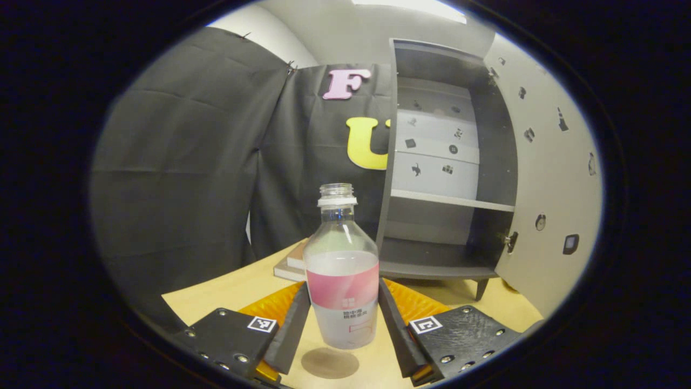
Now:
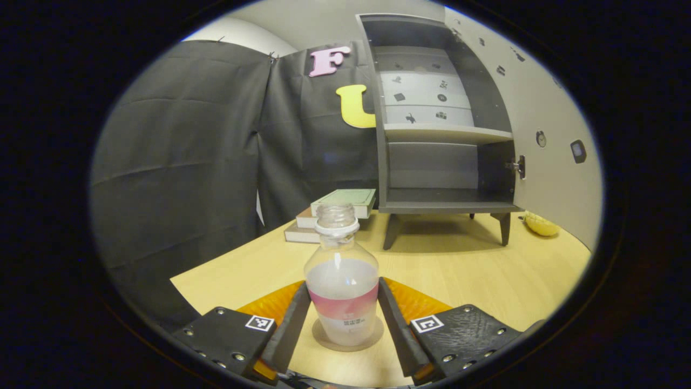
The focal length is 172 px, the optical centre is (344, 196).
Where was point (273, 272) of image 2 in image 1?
hidden
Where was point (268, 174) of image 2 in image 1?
[262, 195]
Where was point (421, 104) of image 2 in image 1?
[430, 154]
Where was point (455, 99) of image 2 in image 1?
[466, 152]
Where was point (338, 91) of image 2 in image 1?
[348, 121]
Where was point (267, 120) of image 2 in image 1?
[271, 139]
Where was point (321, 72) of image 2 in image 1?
[336, 95]
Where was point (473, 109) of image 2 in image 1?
[481, 166]
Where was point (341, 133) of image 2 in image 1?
[343, 170]
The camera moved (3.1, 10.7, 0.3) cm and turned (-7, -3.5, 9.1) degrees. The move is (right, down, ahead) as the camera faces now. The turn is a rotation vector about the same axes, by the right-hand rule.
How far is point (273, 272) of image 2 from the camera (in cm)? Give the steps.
In image 1: hidden, so can't triangulate
Estimated depth ≈ 35.8 cm
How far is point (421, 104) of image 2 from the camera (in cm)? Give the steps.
In image 1: (430, 154)
Lens distortion: too large to triangulate
Estimated depth ≈ 56.9 cm
